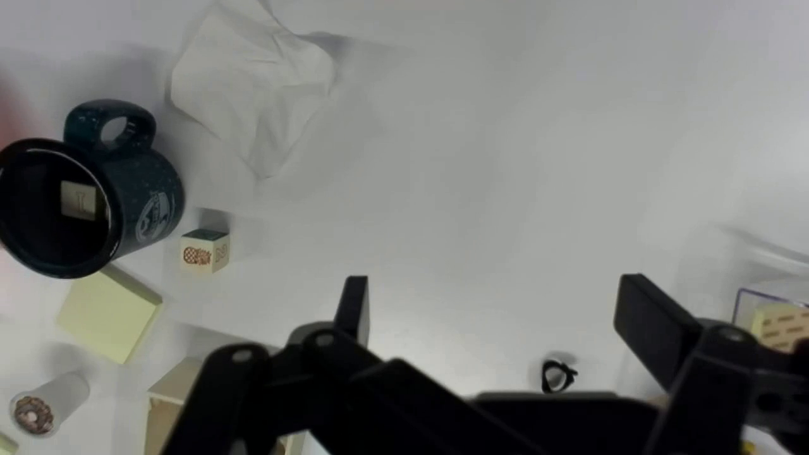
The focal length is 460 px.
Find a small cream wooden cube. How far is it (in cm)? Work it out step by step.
Position in the image: (203, 244)
Edge pixels: (204, 272), (205, 229)
Size in the image = sqrt((205 - 204)^2 + (272 - 229)^2) = 43 px
True size ≈ 3.9 cm
Distance = focal length * true size / size in the image = 460 * 3.9 / 43 = 41.7 cm
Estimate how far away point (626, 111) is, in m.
0.372
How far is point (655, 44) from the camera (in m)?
0.362
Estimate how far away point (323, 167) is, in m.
0.408
